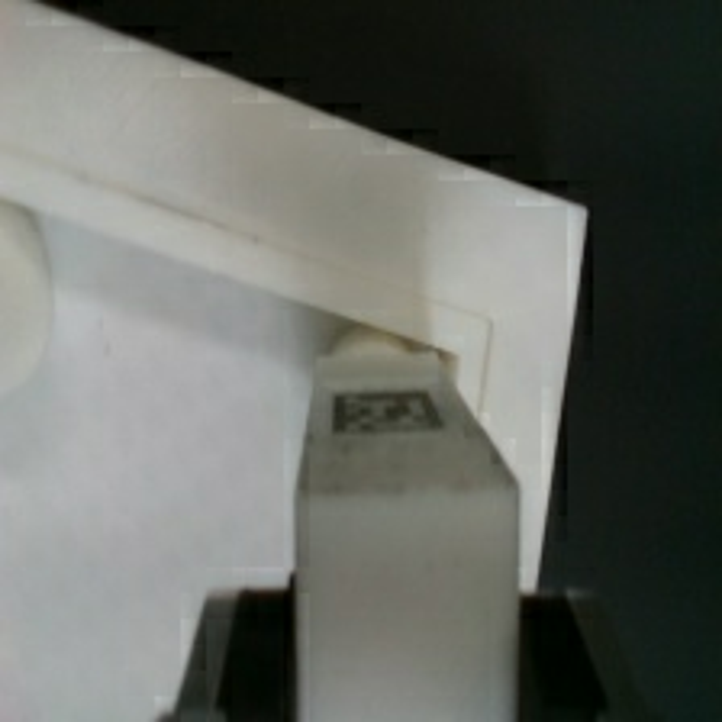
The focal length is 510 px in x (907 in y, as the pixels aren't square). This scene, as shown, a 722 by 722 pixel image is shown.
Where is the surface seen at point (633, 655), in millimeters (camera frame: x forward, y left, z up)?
(171, -89, -56)

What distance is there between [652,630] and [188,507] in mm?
153

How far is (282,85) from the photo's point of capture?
15.0 centimetres

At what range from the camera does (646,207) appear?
0.156 m

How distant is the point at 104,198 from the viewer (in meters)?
0.123

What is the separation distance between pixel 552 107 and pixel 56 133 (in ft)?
0.439

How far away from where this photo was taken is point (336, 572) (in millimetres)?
65

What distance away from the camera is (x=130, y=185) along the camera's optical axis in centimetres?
12.3

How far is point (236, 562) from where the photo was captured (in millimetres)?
159

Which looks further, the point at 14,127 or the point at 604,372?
the point at 604,372

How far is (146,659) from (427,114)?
5.09 inches

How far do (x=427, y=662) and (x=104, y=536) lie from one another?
127mm

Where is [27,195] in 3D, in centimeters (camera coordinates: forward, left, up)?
(12.3, 8.1, 2.2)

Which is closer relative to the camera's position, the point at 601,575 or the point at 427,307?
the point at 427,307

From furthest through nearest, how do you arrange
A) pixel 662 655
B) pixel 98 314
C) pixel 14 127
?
pixel 662 655 → pixel 98 314 → pixel 14 127

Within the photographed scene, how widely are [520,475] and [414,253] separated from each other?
43mm

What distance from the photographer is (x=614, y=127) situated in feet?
0.504

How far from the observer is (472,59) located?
0.494 ft

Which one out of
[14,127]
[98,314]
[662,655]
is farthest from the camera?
[662,655]

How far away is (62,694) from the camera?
0.164m

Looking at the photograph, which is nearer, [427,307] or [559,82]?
[427,307]

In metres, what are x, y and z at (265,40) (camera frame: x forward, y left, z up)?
(0.148, 0.029, 0.052)

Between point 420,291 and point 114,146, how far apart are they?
0.252ft
